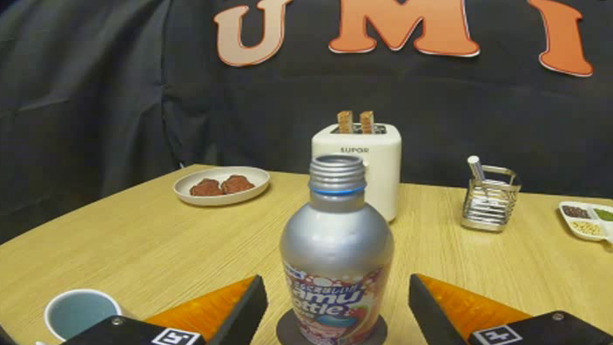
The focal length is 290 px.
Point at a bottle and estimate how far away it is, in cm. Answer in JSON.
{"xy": [339, 241], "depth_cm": 14.8}
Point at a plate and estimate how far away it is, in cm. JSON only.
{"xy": [257, 176], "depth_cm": 63.1}
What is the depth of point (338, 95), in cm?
70.5
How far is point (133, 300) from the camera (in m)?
0.246
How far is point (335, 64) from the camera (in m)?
0.672
